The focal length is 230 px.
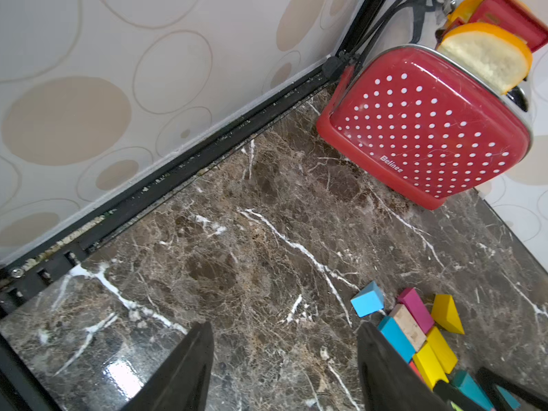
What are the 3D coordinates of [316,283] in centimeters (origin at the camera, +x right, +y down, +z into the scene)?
(6.6, 11.0, 34.6)

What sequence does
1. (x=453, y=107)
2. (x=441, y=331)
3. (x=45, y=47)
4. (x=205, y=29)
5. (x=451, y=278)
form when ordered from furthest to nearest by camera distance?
(x=451, y=278)
(x=441, y=331)
(x=453, y=107)
(x=205, y=29)
(x=45, y=47)

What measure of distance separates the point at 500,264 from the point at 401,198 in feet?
0.844

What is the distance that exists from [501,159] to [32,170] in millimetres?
550

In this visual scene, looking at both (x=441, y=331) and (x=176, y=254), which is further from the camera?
(x=441, y=331)

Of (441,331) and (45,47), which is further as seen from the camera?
(441,331)

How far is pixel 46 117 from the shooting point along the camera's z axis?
8.15 inches

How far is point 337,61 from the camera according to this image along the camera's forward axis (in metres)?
0.442

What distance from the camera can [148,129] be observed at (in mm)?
309

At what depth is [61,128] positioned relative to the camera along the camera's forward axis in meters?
0.223

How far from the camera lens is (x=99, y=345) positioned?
0.265 meters

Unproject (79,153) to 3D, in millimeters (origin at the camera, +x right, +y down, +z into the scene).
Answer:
(-213, -53, 260)

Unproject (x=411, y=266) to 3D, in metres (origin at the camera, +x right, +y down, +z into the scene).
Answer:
(0.246, 0.103, 0.399)

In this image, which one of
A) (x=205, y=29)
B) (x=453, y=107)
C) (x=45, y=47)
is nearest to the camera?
(x=45, y=47)

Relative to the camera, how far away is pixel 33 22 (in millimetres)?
156

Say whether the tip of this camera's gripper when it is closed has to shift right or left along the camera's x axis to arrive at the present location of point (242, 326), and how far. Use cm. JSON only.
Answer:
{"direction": "left", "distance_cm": 4.5}

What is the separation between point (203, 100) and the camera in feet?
1.132

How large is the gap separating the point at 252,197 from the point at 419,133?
257mm

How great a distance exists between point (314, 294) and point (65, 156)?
34.1 cm

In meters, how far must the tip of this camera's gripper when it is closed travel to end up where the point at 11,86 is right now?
0.246

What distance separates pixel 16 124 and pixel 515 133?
516 millimetres

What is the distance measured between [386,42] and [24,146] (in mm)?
409

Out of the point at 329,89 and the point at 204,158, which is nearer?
the point at 204,158

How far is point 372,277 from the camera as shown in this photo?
37.3 cm

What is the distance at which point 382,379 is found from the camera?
72 millimetres

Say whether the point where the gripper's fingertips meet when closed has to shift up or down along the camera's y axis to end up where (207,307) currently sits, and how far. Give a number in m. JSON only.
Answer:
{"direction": "down", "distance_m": 0.073}

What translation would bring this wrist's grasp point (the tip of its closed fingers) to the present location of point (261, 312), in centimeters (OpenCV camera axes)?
(-2.0, 8.7, 21.9)
